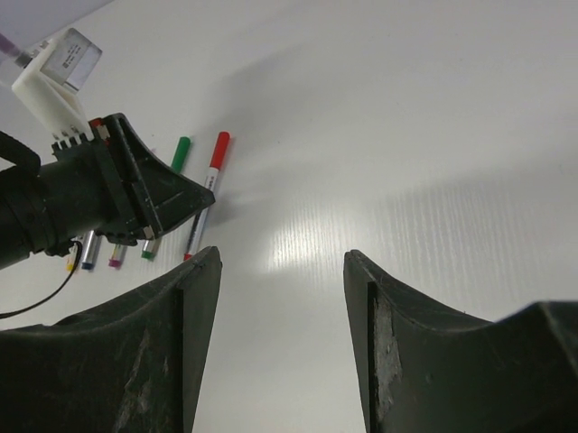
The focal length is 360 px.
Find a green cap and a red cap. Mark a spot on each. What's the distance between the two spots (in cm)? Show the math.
Green cap: pixel (181, 151), depth: about 39.7 cm
Red cap: pixel (223, 139), depth: about 37.6 cm
Gap in the image plane: about 5.2 cm
Depth gap = 39.7 - 37.6 = 2.1 cm
Total distance = sqrt(gap in the image plane^2 + depth gap^2) = sqrt(5.2^2 + 2.1^2) = 5.6 cm
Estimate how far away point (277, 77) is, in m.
0.383
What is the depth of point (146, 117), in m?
0.457
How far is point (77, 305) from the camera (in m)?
0.396
